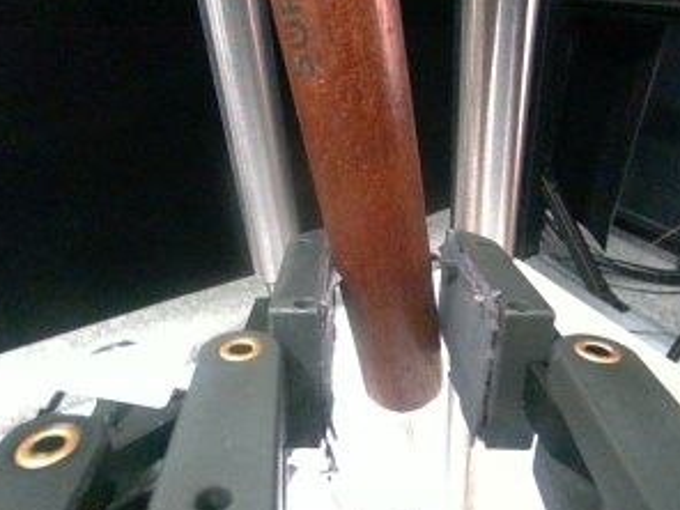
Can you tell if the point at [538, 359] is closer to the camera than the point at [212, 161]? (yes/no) Yes.
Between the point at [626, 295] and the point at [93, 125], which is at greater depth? The point at [626, 295].
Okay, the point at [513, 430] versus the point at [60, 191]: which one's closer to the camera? The point at [513, 430].
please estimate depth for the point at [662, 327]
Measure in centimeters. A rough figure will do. 135 cm.
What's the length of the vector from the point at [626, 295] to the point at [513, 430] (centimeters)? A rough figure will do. 161 cm.
